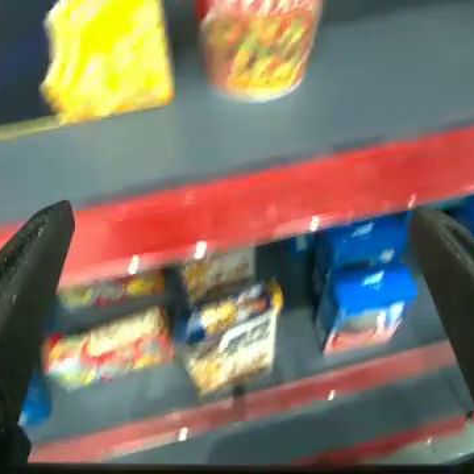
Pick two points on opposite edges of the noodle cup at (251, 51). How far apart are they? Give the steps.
True size: about 6.5 cm
Edges: (203, 51), (310, 51)
Size in the image = 310 - 203 = 107 px
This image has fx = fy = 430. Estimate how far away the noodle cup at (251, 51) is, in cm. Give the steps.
Distance = focal length * true size / size in the image = 430 * 6.5 / 107 = 26.1 cm
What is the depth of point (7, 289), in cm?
8.7
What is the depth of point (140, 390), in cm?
59.1
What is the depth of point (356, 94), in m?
0.28
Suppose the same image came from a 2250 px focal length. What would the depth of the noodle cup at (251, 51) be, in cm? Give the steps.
Distance = focal length * true size / size in the image = 2250 * 6.5 / 107 = 136.7 cm
